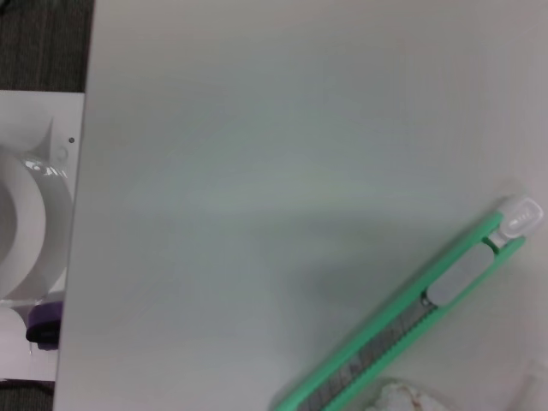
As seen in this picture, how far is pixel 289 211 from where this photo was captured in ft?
0.64

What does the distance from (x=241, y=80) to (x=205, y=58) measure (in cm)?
1.6

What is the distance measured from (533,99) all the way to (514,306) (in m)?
0.08

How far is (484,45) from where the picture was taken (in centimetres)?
20.1

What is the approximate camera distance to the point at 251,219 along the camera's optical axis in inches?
7.69

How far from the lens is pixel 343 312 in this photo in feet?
0.63

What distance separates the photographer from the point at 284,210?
19.5 cm

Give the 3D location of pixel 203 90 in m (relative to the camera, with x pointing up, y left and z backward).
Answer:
(0.045, 0.030, -0.201)

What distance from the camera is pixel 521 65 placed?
0.20m

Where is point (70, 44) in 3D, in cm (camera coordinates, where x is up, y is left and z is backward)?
(35.5, 45.6, -114.1)

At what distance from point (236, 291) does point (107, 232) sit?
5.4 centimetres

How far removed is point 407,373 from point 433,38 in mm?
127

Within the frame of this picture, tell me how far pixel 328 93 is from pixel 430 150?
0.04 meters

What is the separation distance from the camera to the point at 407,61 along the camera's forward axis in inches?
7.91

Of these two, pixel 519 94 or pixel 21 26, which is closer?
pixel 519 94

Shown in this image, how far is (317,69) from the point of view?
20.1 cm

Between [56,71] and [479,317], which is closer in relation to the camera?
[479,317]

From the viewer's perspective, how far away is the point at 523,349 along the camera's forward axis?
0.19 m

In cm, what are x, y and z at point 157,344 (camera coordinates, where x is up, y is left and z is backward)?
(-5.1, 4.5, -19.1)

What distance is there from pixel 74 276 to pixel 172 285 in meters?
0.04

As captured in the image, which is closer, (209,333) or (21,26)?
(209,333)
